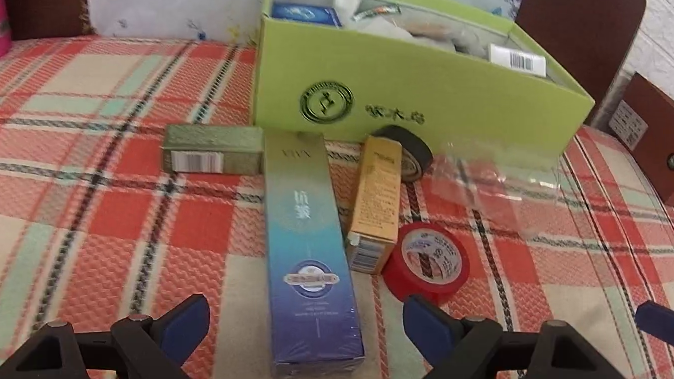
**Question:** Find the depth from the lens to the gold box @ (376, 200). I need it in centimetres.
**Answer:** 19.4 centimetres.

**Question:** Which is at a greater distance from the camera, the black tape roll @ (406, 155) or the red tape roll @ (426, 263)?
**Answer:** The black tape roll.

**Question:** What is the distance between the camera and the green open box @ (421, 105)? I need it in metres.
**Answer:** 0.244 metres.

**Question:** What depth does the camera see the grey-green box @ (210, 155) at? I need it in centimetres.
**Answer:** 21.4 centimetres.

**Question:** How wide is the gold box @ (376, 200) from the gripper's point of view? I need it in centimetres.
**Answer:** 2.4 centimetres.

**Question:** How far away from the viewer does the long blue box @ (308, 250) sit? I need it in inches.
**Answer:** 7.0 inches.

